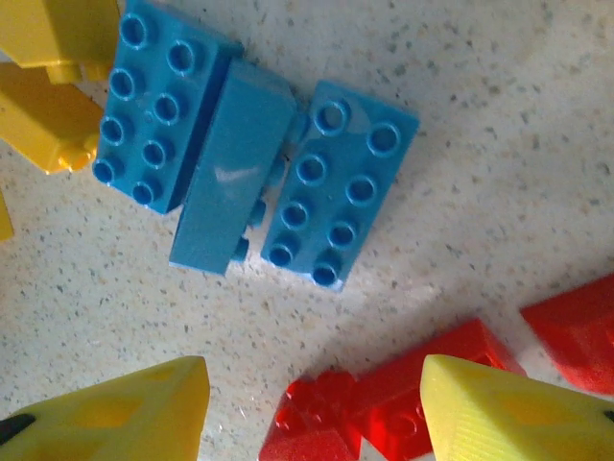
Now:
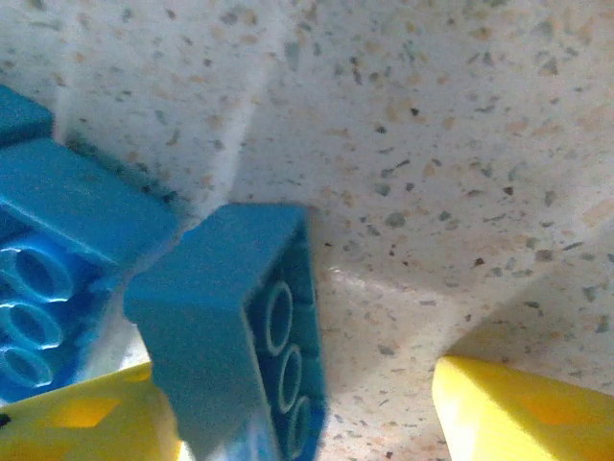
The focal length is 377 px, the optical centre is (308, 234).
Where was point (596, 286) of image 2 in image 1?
[528, 111]
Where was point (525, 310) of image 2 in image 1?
[485, 135]
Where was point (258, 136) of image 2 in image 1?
[316, 15]
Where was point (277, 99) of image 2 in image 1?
out of view
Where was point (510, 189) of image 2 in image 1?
[470, 42]
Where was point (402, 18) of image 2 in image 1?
out of view
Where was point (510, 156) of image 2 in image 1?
[469, 18]
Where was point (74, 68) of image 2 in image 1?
out of view
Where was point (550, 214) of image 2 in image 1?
[495, 58]
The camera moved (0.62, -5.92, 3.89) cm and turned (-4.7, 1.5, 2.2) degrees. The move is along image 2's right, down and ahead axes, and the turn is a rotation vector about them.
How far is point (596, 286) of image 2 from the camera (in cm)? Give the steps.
In image 1: (528, 111)
Lens distortion: small
Corrected for the turn = (528, 111) rotated by (4.7, -1.5, -2.2) degrees = (516, 69)
Disparity in y = 69 − 286 = -217 px
Pixels from centre = 69 − 234 = -165 px
Depth = (focal length × move down − pixels from centre × move ahead) / disparity = (377 × (-5.92) − (-165) × 3.89) / (-217) = (-2231.84 − (-641.85)) / (-217) = -1589.99 / (-217) = 7.3 cm
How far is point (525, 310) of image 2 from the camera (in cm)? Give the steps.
In image 1: (485, 135)
Lens distortion: small
Corrected for the turn = (485, 135) rotated by (4.7, -1.5, -2.2) degrees = (473, 96)
Disparity in y = 96 − 310 = -214 px
Pixels from centre = 96 − 234 = -138 px
Depth = (focal length × move down − pixels from centre × move ahead) / disparity = (377 × (-5.92) − (-138) × 3.89) / (-214) = (-2231.84 − (-536.82)) / (-214) = -1695.02 / (-214) = 7.9 cm
